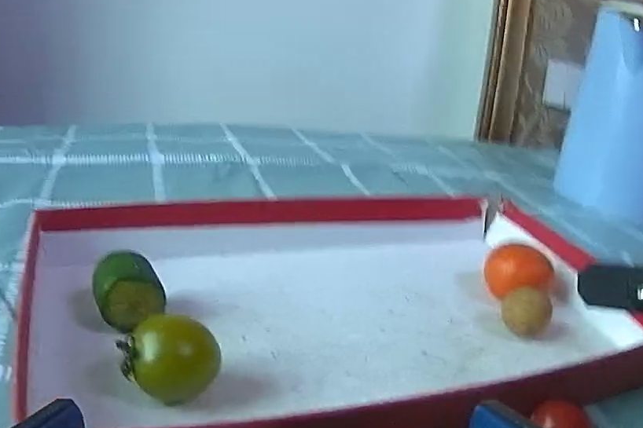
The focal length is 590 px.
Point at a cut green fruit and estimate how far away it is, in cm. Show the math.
Position in the image: (130, 294)
Edges: (96, 304), (155, 274)
Size in pixels = √((155 − 96)² + (304 − 274)²) = 66 px
True size ≈ 3.1 cm
Distance = focal length × true size ÷ size in pixels = 590 × 3.1 ÷ 66 = 27.7 cm
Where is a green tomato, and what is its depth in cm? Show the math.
Position in the image: (170, 362)
Edges: (140, 323), (201, 392)
Size in pixels = √((201 − 140)² + (392 − 323)²) = 92 px
True size ≈ 3.5 cm
Distance = focal length × true size ÷ size in pixels = 590 × 3.5 ÷ 92 = 22.4 cm
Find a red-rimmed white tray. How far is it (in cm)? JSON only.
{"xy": [354, 320], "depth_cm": 30.3}
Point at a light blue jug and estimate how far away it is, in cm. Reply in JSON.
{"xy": [624, 146], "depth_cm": 53.4}
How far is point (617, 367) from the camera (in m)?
0.241
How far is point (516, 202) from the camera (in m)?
0.546
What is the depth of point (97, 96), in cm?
117.9
